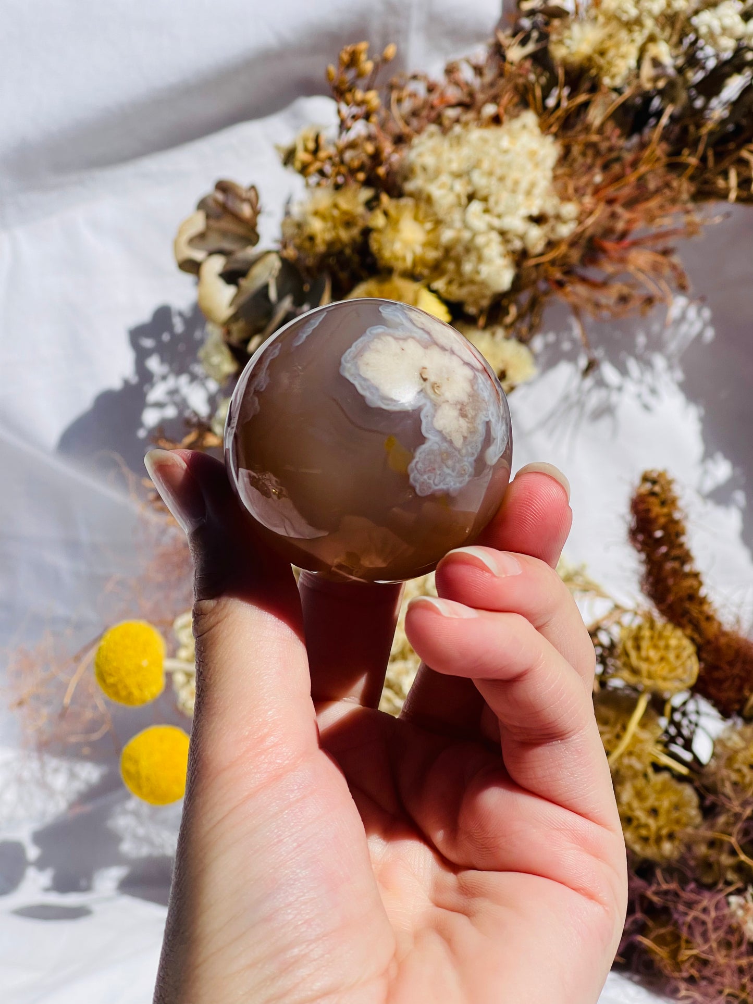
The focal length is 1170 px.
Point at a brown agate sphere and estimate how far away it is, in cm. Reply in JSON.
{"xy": [368, 439], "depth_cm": 21.9}
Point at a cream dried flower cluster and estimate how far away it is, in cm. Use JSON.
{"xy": [485, 204], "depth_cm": 32.0}
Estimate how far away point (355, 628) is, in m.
0.28
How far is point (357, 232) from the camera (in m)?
0.34
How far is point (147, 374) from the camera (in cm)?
41.8
